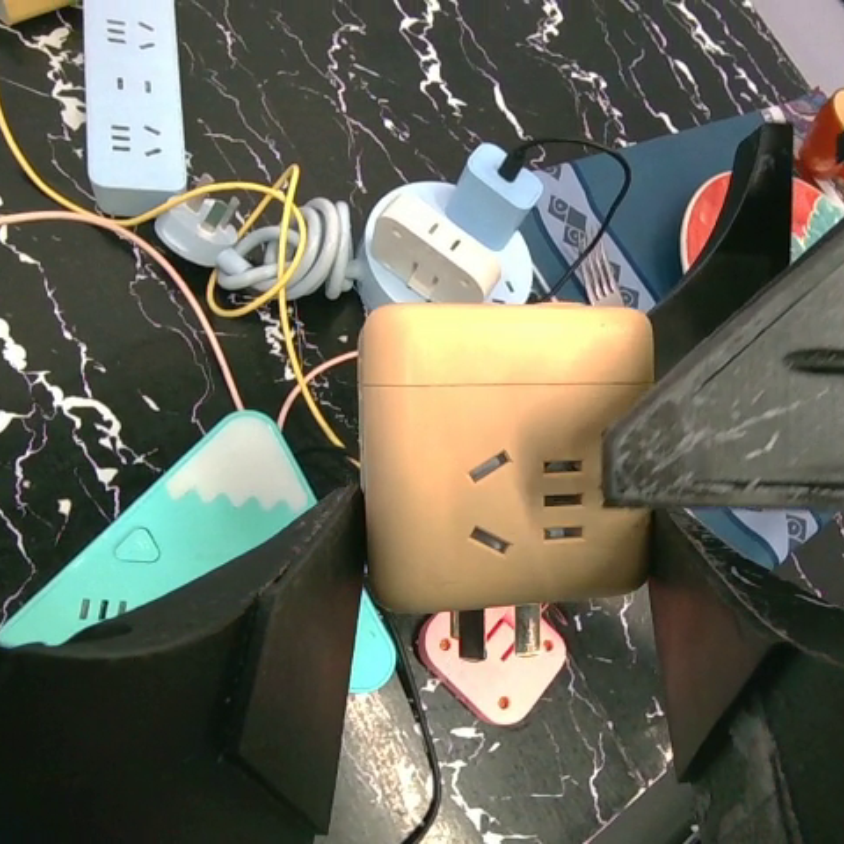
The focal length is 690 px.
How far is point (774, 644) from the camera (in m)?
0.080
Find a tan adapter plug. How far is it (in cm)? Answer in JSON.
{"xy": [489, 403], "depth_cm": 12.4}
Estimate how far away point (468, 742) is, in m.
0.330
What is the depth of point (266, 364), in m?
0.357
